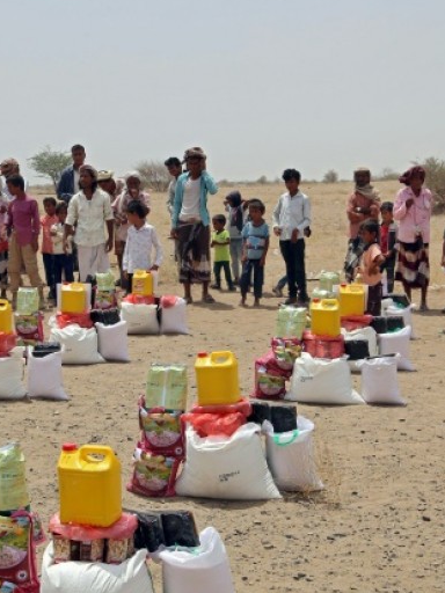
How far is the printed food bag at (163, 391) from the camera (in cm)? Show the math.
Edges: (166, 364), (166, 410)
True size ~ 27.1 cm
Size in the image = 410 - 364 = 46 px
Focal length ~ 1010 px
Depth = focal length * true size / size in the image = 1010 * 27.1 / 46 = 595.0 cm
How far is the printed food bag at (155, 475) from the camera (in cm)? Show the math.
Edges: (131, 463), (178, 474)
True size ~ 27.5 cm
Size in the image = sqrt((178 - 131)**2 + (474 - 463)**2) = 48 px
Depth = focal length * true size / size in the image = 1010 * 27.5 / 48 = 578.6 cm
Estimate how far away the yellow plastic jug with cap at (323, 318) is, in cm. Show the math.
Edges: (325, 298), (325, 338)
True size ~ 32.3 cm
Size in the image = 338 - 298 = 40 px
Depth = focal length * true size / size in the image = 1010 * 32.3 / 40 = 815.6 cm
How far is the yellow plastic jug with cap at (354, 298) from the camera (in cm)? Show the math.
Edges: (352, 283), (352, 316)
True size ~ 30.9 cm
Size in the image = 316 - 283 = 33 px
Depth = focal length * true size / size in the image = 1010 * 30.9 / 33 = 945.7 cm
